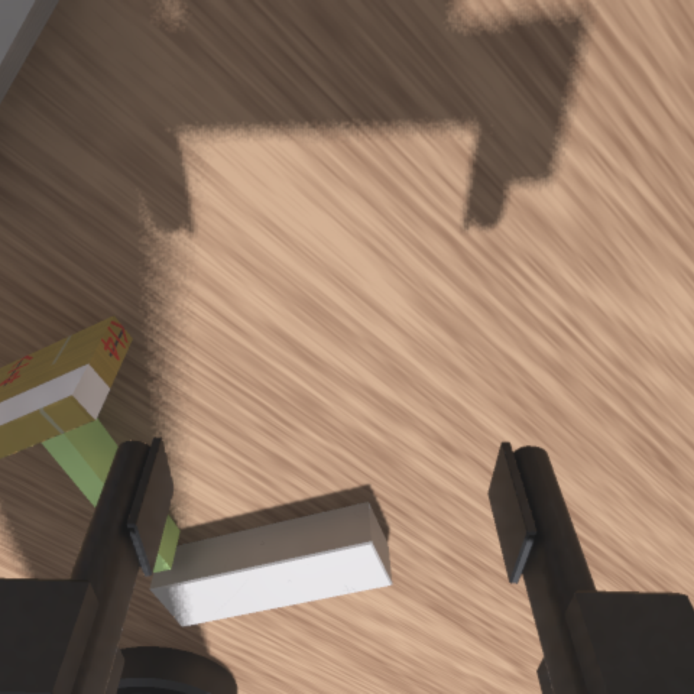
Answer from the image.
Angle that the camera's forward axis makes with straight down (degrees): 35
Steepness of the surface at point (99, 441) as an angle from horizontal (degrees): 90
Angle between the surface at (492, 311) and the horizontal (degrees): 0
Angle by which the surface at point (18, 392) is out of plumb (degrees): 0
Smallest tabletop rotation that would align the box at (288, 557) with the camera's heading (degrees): 74
